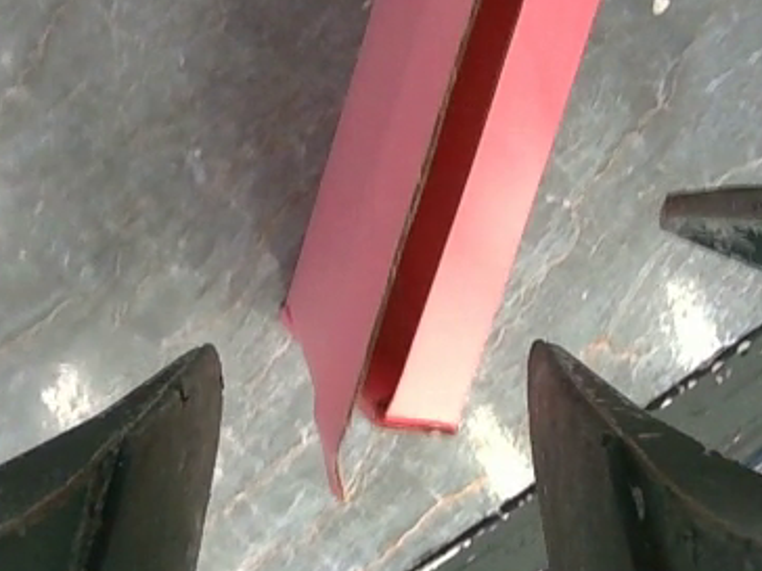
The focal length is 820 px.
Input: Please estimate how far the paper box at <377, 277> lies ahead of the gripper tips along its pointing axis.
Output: The forward distance from the fingertips along the gripper's pointing direction to the paper box at <377, 277> is 32 millimeters.
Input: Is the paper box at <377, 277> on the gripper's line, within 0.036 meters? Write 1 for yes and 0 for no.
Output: 1
